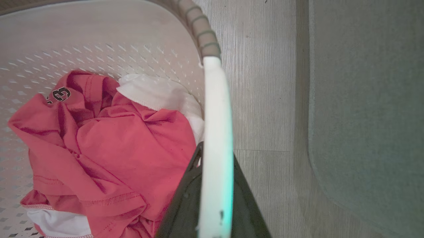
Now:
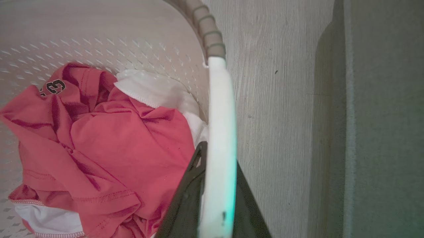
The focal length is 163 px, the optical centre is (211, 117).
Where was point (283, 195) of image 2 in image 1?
[266, 94]
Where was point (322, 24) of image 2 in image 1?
out of view
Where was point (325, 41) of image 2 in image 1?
out of view
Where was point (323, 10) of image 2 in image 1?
out of view
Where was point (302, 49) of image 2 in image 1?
out of view
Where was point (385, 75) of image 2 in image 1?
out of view
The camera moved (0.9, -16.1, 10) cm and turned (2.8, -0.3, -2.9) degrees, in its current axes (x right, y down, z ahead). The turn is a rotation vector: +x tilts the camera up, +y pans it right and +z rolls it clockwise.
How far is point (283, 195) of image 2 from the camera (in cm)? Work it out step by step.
In image 1: (266, 94)
Lens distortion: small
With the camera's turn undone = (266, 94) rotated by (-2.8, 0.3, 2.9) degrees = (268, 105)
Parallax in y = 105 - 195 = -90 px
Pixels from centre = 105 - 117 = -12 px
Depth = (focal length × move down - pixels from centre × move ahead) / parallax = (163 × (-16.1) - (-12) × 10) / (-90) = (-2624.3 - (-120)) / (-90) = -2504.3 / (-90) = 27.8 cm
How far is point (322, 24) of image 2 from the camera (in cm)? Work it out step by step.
In image 1: out of view, so can't triangulate
Depth ≈ 31.4 cm
